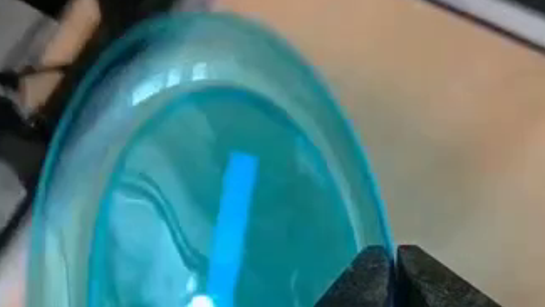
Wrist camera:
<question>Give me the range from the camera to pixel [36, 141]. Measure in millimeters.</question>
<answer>It's roughly 533 mm from the lens.</answer>
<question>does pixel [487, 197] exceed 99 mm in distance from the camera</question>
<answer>yes</answer>
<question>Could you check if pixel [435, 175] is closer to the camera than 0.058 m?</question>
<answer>no</answer>
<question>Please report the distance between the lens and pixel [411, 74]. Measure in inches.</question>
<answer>Roughly 6.2 in from the viewpoint.</answer>
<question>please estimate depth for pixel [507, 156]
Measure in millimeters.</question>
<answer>Somewhere near 131 mm.</answer>
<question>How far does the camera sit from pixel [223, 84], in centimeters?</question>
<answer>15.1 cm from the camera.</answer>
